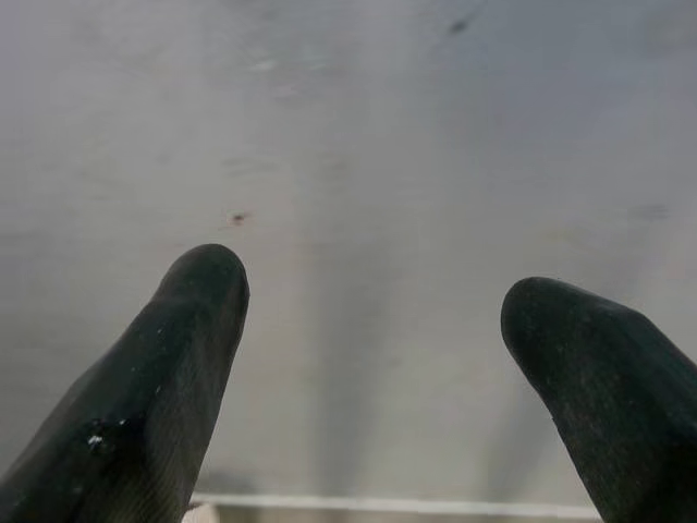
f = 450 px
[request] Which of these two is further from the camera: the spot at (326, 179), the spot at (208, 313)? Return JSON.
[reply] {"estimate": "spot at (326, 179)"}
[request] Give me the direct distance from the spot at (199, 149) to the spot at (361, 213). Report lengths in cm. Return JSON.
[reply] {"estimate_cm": 15.9}
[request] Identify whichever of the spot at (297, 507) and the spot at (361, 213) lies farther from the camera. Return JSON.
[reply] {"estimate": "spot at (297, 507)"}
